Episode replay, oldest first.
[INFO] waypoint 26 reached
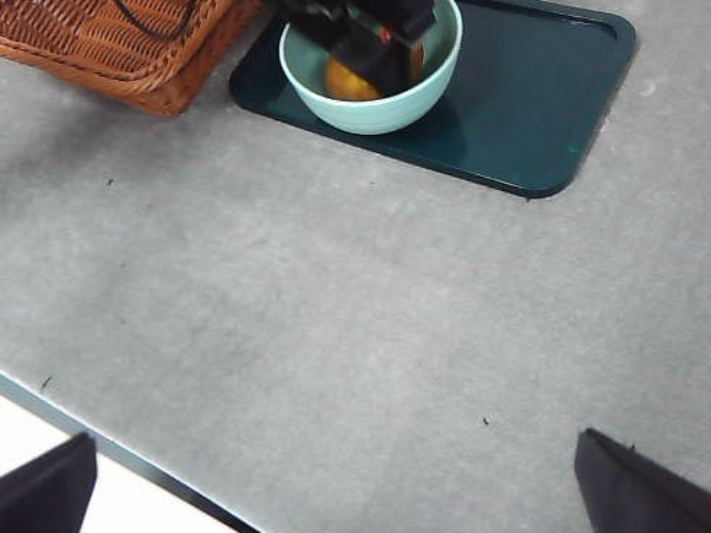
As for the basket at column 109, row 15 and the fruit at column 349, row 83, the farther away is the basket.
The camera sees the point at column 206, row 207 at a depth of 46 centimeters.
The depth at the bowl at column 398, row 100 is 40 centimeters.
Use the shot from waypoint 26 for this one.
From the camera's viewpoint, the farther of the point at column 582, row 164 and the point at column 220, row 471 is the point at column 582, row 164.
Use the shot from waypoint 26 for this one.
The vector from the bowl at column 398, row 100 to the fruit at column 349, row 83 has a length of 5 centimeters.
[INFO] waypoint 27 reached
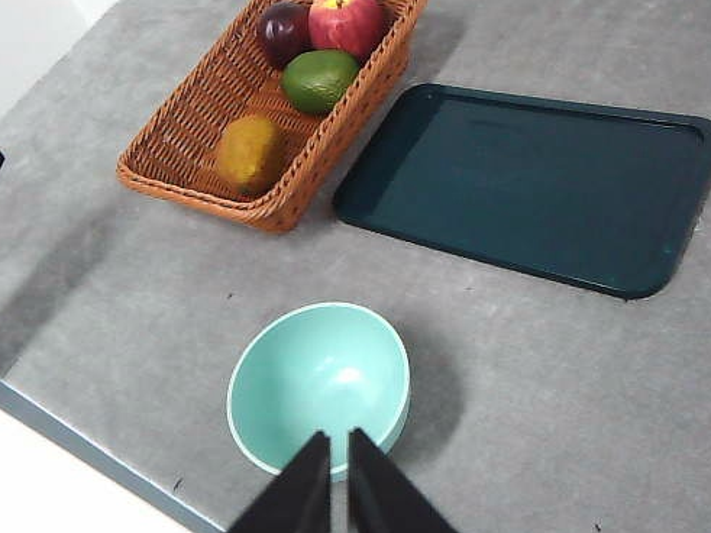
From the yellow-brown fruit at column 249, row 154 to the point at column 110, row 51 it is 40 centimeters.
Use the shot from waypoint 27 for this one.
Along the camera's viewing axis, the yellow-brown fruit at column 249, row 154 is 55 centimeters out.
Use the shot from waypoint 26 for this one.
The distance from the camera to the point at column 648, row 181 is 42 centimeters.
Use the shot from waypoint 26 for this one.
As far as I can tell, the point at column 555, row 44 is 48 centimeters from the camera.
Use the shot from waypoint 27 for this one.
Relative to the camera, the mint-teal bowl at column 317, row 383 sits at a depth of 46 centimeters.
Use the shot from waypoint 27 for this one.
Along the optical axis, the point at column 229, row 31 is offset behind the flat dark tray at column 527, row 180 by 14 centimeters.
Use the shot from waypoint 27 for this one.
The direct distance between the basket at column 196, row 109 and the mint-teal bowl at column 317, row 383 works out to 32 centimeters.
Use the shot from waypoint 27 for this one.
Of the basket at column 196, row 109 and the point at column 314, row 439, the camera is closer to the point at column 314, row 439.
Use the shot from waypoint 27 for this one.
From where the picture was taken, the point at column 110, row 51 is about 83 centimeters away.
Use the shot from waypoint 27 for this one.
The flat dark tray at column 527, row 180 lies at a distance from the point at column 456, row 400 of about 19 centimeters.
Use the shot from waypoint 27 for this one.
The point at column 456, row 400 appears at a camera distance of 43 centimeters.
